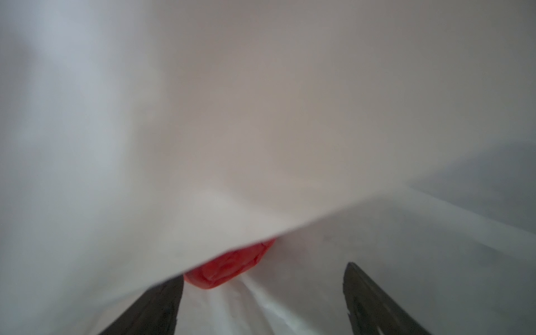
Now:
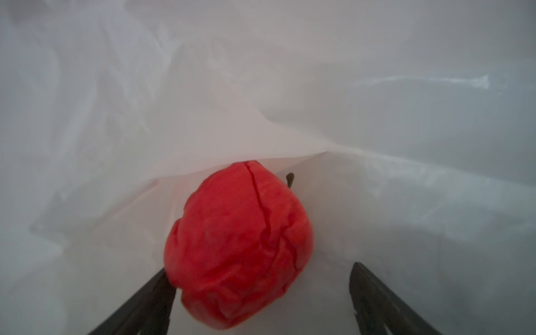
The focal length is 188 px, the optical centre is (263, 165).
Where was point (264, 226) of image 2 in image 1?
moved
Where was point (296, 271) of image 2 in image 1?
moved
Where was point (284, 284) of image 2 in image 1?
moved
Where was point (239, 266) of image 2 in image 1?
moved
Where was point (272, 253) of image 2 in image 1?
moved
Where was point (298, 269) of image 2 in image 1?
moved
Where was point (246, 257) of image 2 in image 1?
moved
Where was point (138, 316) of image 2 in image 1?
on the gripper
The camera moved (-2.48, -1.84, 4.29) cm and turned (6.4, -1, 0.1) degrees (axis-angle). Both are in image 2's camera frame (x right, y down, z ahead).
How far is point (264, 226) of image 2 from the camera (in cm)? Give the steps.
In image 1: it moved, so can't triangulate
Depth by eye ≈ 8.0 cm
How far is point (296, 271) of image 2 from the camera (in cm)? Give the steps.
In image 1: it moved, so can't triangulate
Depth by eye ≈ 8.5 cm
